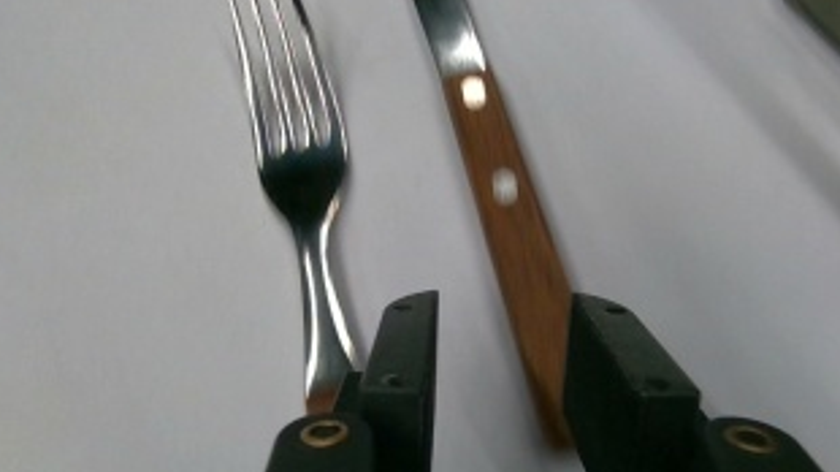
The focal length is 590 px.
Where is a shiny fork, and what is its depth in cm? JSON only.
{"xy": [294, 112], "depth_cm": 15.9}
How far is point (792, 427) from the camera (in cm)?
12.8
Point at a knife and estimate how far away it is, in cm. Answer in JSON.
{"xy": [518, 240], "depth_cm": 14.2}
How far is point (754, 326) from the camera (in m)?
0.135
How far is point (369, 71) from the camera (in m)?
0.161
